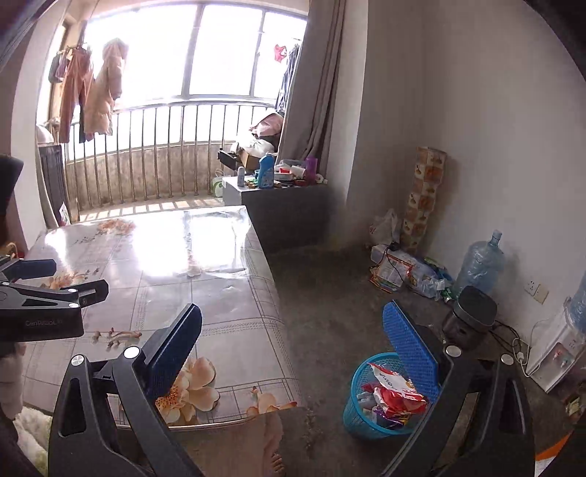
Report the point-to-point distance between the grey cabinet at (286, 209) and the spot at (256, 348). It may not be in the frame, in which case answer "null". 43.3 in
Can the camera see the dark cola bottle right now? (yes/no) No
Give a pixel on any wrappers, and its distance along the optical axis in inches. It may not be in the frame, in which case answer "null". (396, 394), 15.0 in
